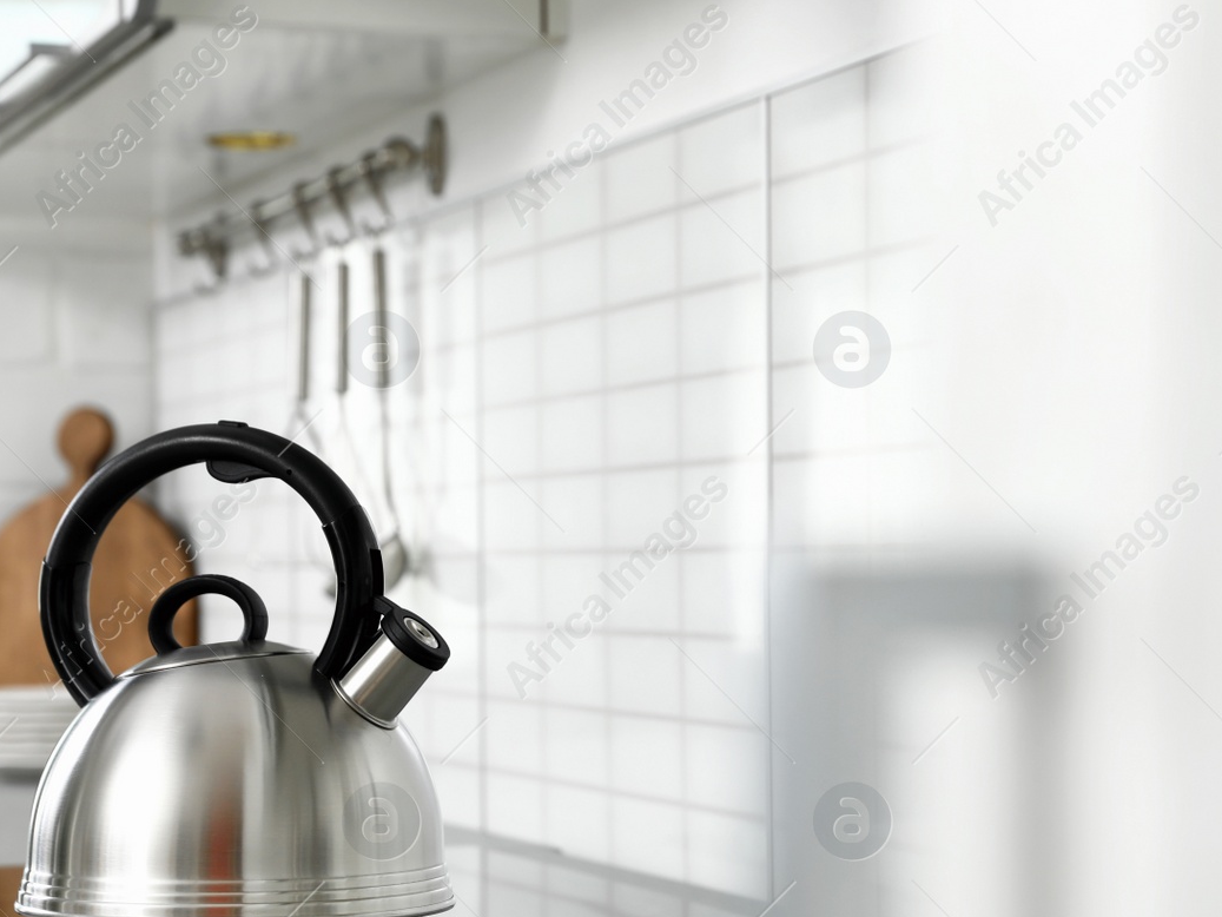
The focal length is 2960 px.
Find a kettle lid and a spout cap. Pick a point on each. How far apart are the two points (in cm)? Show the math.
Kettle lid: pixel (212, 655), depth ≈ 144.3 cm
Spout cap: pixel (394, 665), depth ≈ 143.0 cm
Offset in the image plane ≈ 8.9 cm
Depth offset = 144.3 − 143.0 = 1.3 cm
Distance = √(offset in the image plane² + depth offset²) = √(8.9² + 1.3²) = 9.0 cm
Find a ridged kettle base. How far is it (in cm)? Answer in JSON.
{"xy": [237, 901], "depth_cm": 136.6}
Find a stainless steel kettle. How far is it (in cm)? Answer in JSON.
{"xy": [236, 734], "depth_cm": 139.1}
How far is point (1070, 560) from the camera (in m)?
0.854
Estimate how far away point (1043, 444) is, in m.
0.869
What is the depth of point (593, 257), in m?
2.085
